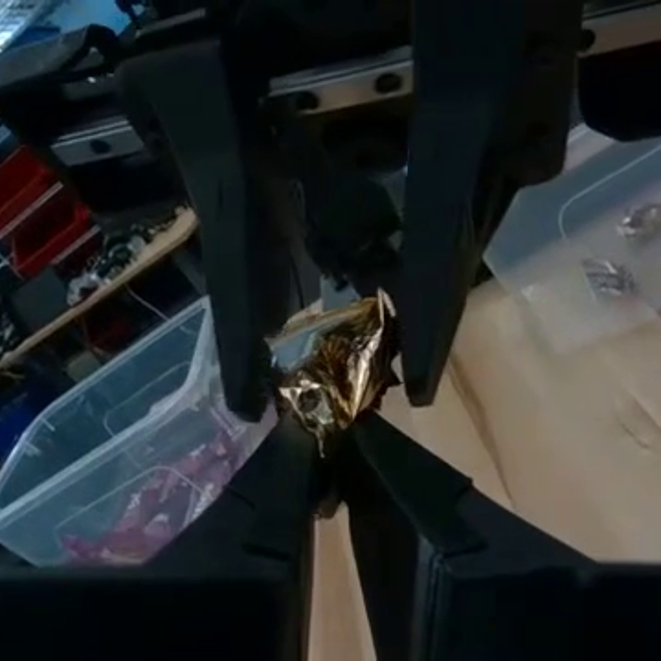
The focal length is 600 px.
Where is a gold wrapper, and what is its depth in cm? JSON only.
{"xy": [336, 382], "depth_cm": 10.5}
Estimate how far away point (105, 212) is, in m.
0.187
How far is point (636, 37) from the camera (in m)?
0.125
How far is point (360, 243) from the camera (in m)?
0.544
